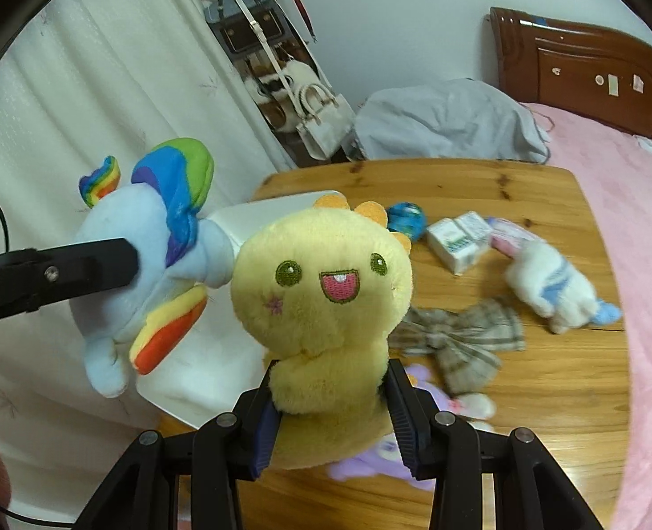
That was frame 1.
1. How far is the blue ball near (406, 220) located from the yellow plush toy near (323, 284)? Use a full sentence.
The real-world distance between the blue ball near (406, 220) and the yellow plush toy near (323, 284) is approximately 287 millimeters.
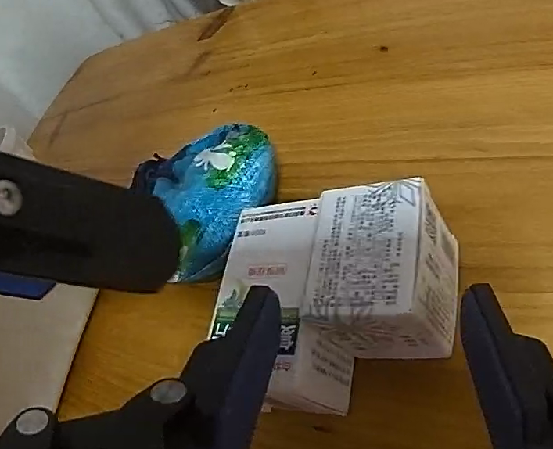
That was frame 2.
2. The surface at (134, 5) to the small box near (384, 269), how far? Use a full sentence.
The Euclidean distance from the surface at (134, 5) to the small box near (384, 269) measures 628 millimeters.
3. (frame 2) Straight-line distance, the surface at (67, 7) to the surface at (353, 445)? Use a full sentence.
Taking depth into account, the surface at (67, 7) and the surface at (353, 445) are 597 millimeters apart.
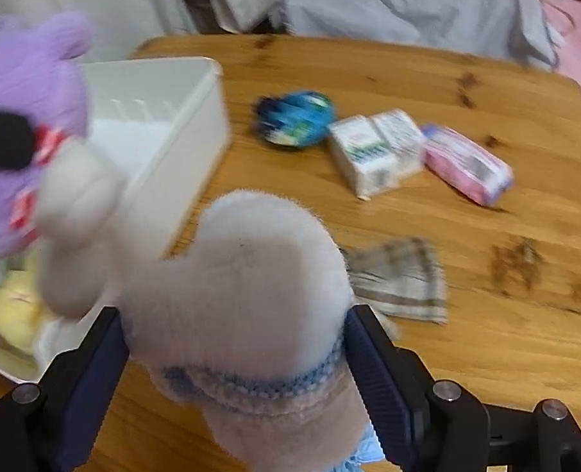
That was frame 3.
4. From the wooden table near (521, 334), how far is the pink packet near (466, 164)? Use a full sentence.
The segment joining the wooden table near (521, 334) and the pink packet near (466, 164) has a length of 147 millimeters.
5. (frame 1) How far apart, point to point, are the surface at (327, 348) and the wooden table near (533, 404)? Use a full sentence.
In the real scene, the surface at (327, 348) and the wooden table near (533, 404) are separated by 280 millimeters, point to point.
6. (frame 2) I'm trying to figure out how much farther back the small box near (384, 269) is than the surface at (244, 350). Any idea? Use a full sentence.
The range offset of the small box near (384, 269) beyond the surface at (244, 350) is 24 millimeters.
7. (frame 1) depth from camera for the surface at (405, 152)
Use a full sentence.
The camera is separated from the surface at (405, 152) by 682 millimeters.
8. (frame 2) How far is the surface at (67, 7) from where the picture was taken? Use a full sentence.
The distance between the lens and the surface at (67, 7) is 534 millimeters.
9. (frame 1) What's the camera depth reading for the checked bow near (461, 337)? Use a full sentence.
The z-distance from the camera to the checked bow near (461, 337) is 271 millimeters.
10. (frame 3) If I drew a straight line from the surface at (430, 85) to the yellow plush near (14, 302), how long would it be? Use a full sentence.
distance from the surface at (430, 85) to the yellow plush near (14, 302) is roughly 455 millimeters
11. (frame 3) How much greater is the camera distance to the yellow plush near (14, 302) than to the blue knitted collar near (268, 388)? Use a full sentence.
The yellow plush near (14, 302) is more remote from the camera than the blue knitted collar near (268, 388) by 133 millimeters.
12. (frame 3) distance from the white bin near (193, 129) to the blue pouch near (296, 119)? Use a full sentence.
Between the white bin near (193, 129) and the blue pouch near (296, 119), the distance is 97 millimeters.
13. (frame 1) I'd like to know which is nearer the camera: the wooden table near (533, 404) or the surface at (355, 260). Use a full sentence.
Looking at the wooden table near (533, 404) and the surface at (355, 260), what sits nearer the lens is the surface at (355, 260).
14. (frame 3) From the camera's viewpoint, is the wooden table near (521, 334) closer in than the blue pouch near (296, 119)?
yes
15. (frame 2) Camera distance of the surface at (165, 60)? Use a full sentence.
The estimated depth of the surface at (165, 60) from the camera is 353 millimeters.
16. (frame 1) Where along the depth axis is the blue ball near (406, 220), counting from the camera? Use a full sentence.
The photo places the blue ball near (406, 220) at a depth of 348 millimeters.
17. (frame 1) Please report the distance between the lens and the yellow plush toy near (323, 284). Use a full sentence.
The distance between the lens and the yellow plush toy near (323, 284) is 90 millimeters.
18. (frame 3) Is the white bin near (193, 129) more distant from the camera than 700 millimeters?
no
